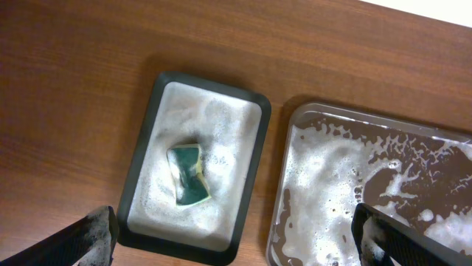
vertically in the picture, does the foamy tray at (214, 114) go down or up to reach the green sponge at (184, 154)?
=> down
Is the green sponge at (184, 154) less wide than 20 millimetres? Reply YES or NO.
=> NO
